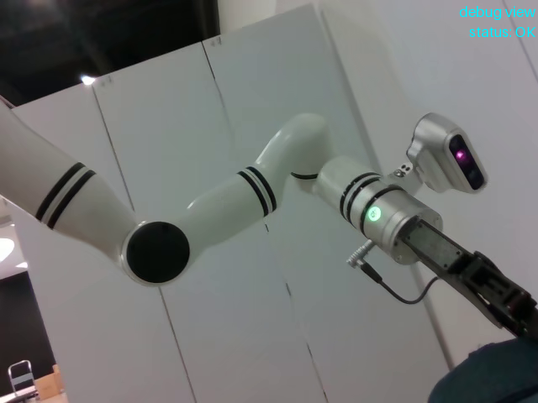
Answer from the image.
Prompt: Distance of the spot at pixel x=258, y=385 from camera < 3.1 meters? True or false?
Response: true

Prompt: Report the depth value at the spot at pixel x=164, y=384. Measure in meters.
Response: 1.63

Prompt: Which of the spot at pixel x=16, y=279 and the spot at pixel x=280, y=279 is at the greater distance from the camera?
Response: spot at pixel x=16, y=279

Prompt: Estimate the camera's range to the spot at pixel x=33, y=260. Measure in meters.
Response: 1.66

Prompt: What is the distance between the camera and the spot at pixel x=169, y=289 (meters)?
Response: 1.71

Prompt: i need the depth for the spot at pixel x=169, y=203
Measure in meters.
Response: 1.76

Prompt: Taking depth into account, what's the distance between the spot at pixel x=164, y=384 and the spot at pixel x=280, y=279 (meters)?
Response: 0.50

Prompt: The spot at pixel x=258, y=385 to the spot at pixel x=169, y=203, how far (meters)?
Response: 0.68

